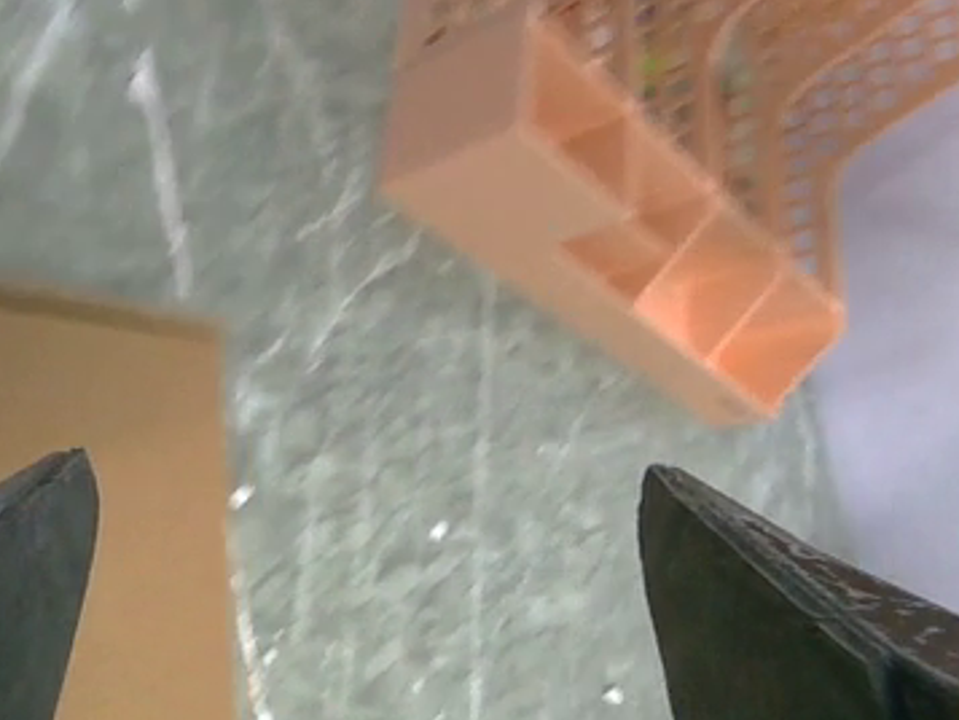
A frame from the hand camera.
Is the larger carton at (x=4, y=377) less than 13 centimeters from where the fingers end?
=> No.
